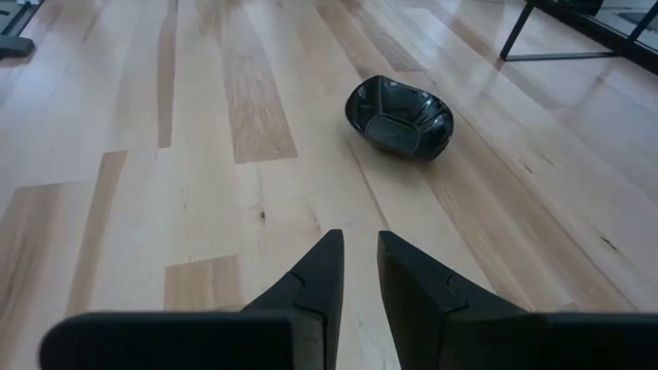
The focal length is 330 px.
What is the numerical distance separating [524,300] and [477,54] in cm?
33.1

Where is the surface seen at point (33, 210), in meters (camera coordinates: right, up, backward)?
(-0.176, -0.014, -0.195)

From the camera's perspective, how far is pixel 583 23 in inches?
21.97

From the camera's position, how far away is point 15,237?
18.2 cm

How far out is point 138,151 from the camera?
0.775ft

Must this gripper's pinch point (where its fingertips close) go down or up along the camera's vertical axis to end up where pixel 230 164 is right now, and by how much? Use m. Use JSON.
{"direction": "up", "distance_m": 0.034}

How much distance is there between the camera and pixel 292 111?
0.947ft

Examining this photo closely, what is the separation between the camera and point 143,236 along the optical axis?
7.52 inches

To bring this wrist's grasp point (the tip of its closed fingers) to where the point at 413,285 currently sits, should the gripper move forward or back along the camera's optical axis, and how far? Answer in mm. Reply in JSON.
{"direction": "back", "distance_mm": 36}

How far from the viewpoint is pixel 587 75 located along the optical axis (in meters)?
0.410

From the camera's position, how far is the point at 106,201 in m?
0.205

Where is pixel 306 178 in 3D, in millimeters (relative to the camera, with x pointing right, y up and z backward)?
(-16, 6, -236)

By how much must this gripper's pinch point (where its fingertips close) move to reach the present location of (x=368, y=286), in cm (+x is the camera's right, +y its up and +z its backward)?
(1.1, -3.7, -7.5)

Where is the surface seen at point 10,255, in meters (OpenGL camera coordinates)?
(-0.169, -0.036, -0.175)

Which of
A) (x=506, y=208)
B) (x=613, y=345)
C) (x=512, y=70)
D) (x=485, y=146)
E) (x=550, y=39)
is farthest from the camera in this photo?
(x=550, y=39)

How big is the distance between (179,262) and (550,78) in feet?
1.443

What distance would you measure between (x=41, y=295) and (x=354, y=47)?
1.167 feet

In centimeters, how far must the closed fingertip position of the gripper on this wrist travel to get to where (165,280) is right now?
12.2

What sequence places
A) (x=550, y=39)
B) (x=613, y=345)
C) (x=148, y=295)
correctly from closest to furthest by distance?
(x=613, y=345) → (x=148, y=295) → (x=550, y=39)

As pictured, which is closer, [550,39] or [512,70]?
[512,70]

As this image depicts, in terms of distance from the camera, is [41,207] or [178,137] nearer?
[41,207]

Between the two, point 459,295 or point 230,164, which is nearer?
point 459,295

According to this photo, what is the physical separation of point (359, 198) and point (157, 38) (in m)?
0.292

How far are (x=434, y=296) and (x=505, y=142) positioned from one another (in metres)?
0.271

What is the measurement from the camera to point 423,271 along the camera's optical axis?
0.074 meters

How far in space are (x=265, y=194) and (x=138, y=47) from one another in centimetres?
24.0

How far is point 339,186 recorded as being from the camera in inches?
9.22
